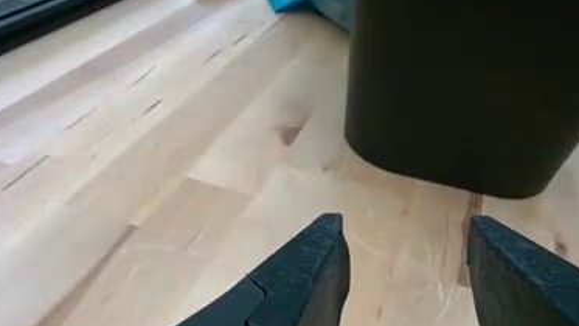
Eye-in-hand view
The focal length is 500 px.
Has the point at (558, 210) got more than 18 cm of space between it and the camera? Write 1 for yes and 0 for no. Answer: 1
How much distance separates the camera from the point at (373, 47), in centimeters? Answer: Depth: 28.7 cm.
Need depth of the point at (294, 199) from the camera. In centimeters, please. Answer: That's 28.6 cm.
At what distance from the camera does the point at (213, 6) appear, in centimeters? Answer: The depth is 47.8 cm.
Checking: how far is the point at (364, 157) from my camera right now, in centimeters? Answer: Depth: 33.1 cm.
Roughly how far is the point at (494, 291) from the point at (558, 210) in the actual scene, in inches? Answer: Approximately 9.7 in.
